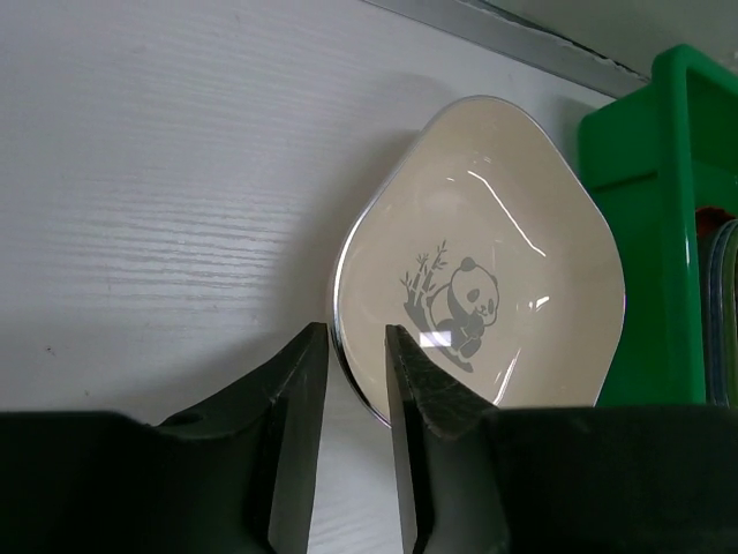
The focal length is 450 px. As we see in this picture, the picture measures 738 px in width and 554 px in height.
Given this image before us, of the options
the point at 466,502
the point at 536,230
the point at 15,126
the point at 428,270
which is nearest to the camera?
the point at 466,502

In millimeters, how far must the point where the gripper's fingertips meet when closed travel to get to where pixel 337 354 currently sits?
21

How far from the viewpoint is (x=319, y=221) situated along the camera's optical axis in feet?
0.562

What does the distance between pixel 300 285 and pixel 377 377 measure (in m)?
0.048

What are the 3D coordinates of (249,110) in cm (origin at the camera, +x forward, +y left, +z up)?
(15.9, 4.4, 6.1)

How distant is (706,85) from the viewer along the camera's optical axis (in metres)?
0.239

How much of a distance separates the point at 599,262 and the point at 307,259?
0.143 metres

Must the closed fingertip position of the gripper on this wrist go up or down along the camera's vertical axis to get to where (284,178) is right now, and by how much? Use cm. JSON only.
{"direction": "up", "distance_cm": 5.5}

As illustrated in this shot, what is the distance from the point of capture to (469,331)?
207 mm

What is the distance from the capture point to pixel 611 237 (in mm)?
211

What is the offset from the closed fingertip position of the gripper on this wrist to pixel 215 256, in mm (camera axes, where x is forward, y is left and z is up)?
(0, 47, 25)

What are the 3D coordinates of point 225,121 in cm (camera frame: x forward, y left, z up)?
(15.4, 5.1, 5.6)

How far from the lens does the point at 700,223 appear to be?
10.55 inches

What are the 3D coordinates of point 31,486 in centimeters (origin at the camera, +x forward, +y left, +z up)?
(3.1, 2.3, -1.4)

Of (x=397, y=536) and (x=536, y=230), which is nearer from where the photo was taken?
(x=397, y=536)

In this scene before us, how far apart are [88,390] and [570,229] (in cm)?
20.8

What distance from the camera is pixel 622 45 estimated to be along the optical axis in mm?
276

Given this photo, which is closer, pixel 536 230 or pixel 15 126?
pixel 15 126

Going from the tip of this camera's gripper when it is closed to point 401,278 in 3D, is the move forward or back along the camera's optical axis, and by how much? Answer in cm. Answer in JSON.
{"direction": "forward", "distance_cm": 3.8}

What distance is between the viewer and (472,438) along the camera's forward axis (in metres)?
0.039

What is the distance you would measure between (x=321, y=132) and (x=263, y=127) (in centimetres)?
2.3

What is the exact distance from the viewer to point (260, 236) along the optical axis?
15.9 cm

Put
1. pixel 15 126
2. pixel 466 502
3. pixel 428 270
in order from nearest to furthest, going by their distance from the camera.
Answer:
pixel 466 502
pixel 15 126
pixel 428 270

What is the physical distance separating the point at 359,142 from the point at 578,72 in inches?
6.47

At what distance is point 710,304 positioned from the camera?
240 mm

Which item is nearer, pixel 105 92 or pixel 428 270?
pixel 105 92

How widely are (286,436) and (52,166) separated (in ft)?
0.348
